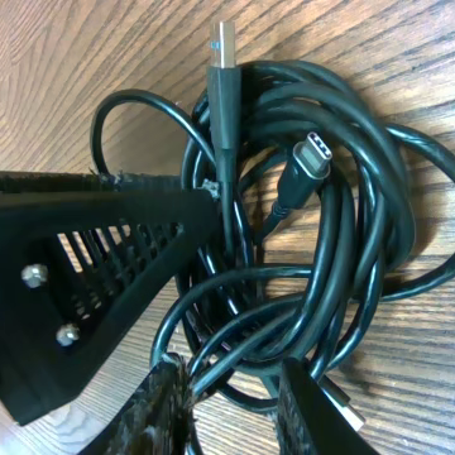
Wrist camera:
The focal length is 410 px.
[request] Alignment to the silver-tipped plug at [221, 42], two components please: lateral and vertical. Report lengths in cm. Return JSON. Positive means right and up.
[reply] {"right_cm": -0.6, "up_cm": 7.0}
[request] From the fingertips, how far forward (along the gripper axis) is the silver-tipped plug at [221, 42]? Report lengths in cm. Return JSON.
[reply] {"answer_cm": 6.4}
